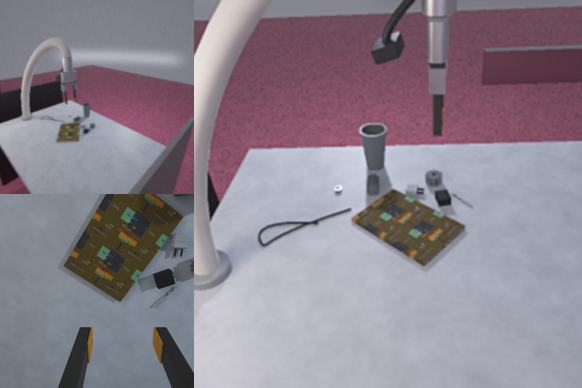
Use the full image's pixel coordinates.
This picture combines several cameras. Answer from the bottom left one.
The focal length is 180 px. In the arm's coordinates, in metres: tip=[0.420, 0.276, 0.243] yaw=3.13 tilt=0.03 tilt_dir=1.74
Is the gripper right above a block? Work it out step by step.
Block: pixel (164, 278)
Where the gripper would land: (115, 272)
Offset right in the image ≈ 0.096 m
Offset up in the image ≈ -0.011 m
Image right, in the arm's axes = (cos(yaw), sin(yaw)) = (cos(3.13), sin(3.13)) = (-1.000, 0.012)
Image up, in the arm's axes = (-sin(yaw), cos(yaw)) = (-0.012, -1.000)
Move = offset right * image right + offset up * image up = 0.096 * (-1.000, 0.012) + (-0.011) * (-0.012, -1.000) = (-0.096, 0.012) m
Goal = tip + move = (0.420, 0.276) + (-0.096, 0.012) = (0.324, 0.288) m
Distance to move = sqrt((-0.096)^2 + 0.012^2) = 0.097 m
Lined up (within 0.02 m)? 0.097 >= 0.02, so no
